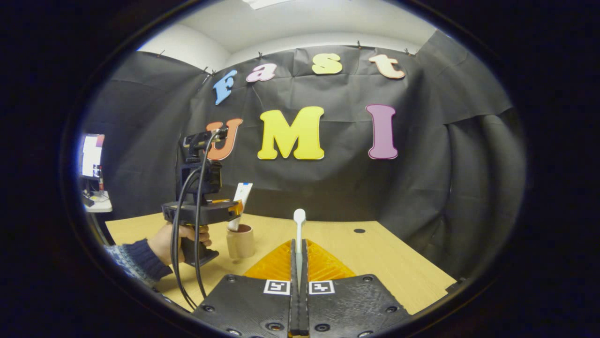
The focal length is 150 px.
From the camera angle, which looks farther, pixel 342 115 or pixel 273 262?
pixel 342 115

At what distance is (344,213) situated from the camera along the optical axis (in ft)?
2.404

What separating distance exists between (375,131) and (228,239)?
73.8cm

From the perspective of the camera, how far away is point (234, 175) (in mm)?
829

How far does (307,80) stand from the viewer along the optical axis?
2.513ft

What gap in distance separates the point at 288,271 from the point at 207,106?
1360mm

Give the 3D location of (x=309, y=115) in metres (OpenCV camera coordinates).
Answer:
(0.038, -0.344, 0.742)

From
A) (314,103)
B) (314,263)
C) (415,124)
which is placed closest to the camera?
(314,263)

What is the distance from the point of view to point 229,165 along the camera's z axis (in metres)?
0.843

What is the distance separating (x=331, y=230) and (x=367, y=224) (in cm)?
20.9

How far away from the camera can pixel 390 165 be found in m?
0.636

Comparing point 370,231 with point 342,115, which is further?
point 342,115

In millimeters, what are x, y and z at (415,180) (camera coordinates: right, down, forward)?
(562, 40, 589)

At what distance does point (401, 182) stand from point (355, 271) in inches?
21.53

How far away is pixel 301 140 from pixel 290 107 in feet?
0.797

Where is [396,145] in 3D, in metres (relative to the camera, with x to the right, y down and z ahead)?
(0.450, -0.149, 0.601)

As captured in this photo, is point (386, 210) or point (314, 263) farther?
point (386, 210)

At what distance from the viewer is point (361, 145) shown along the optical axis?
2.163 ft

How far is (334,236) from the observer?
539mm

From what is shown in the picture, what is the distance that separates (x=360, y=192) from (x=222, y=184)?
31.54 inches

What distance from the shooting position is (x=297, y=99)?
77.1 cm

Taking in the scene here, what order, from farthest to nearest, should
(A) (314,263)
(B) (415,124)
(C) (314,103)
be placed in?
(C) (314,103) → (B) (415,124) → (A) (314,263)

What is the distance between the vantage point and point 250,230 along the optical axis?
1.175ft
